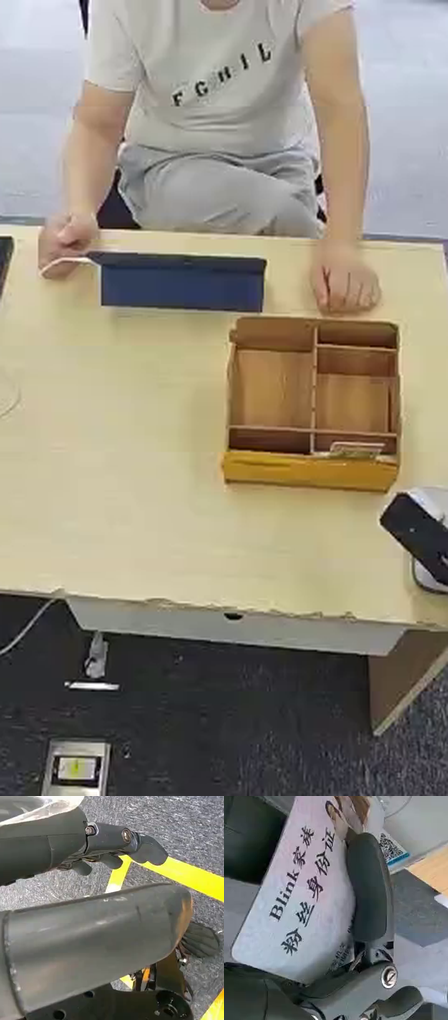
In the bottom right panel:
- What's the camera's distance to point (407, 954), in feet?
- Around 6.9 feet.
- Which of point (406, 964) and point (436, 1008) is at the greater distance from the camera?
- Point (436, 1008).
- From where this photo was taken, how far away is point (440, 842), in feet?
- Around 0.5 feet.
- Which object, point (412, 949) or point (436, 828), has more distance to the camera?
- Point (412, 949).
